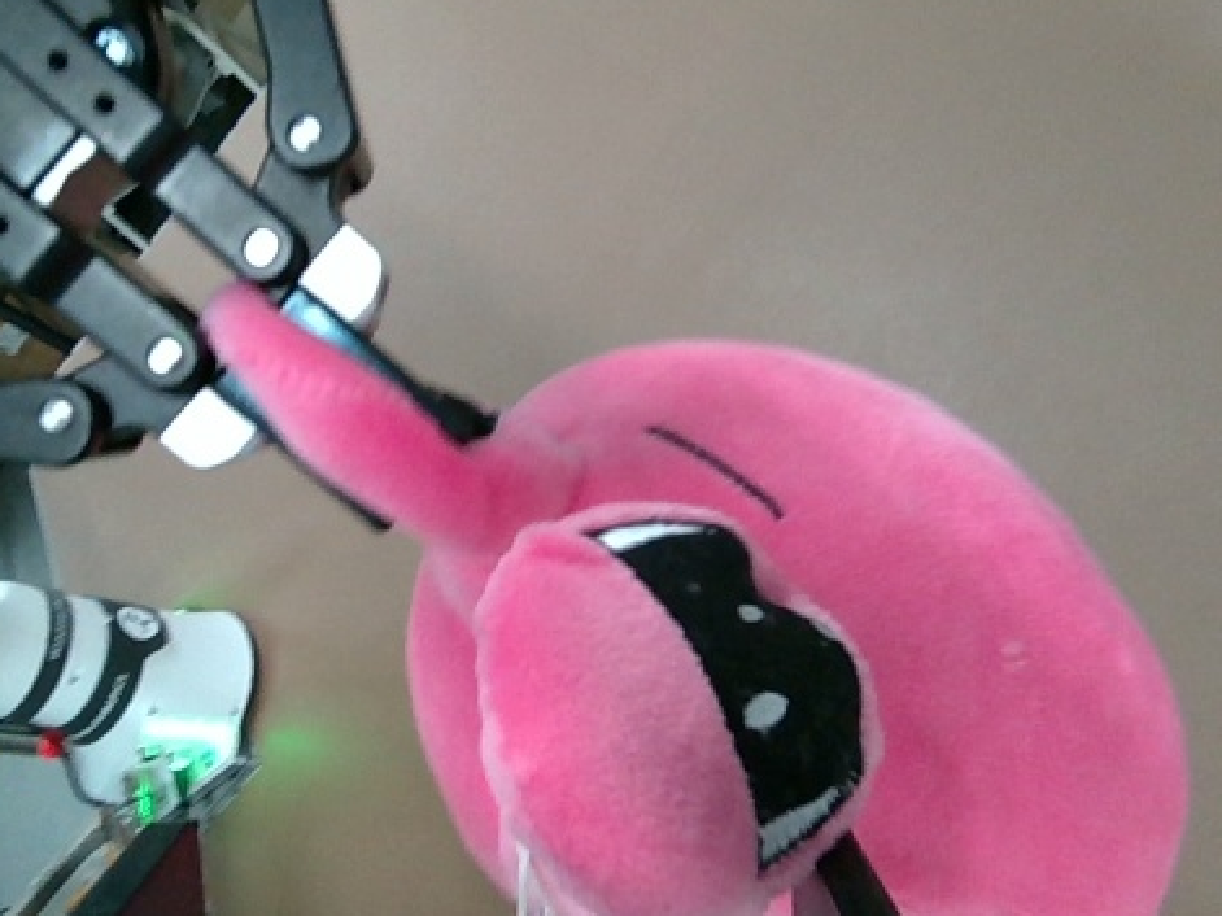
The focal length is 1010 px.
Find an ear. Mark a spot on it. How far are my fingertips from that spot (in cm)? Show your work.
Where the fingertips would meet: pixel (498, 834), depth ~ 16.4 cm
Ear: pixel (341, 419), depth ~ 16.2 cm
Ahead = object depth - fingertip depth = 16.2 - 16.4 = -0.2 cm
Right of the fingertips ~ -2.5 cm
Down from the fingertips ~ -6.8 cm
Total distance = sqrt(ahead**2 + right**2 + down**2) = sqrt((-0.2)**2 + (-2.5)**2 + (-6.8)**2) = 7.2 cm
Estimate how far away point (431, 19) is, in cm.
110.4
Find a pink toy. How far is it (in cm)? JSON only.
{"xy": [717, 566], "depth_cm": 13.9}
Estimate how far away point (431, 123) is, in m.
1.039
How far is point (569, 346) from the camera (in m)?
0.829
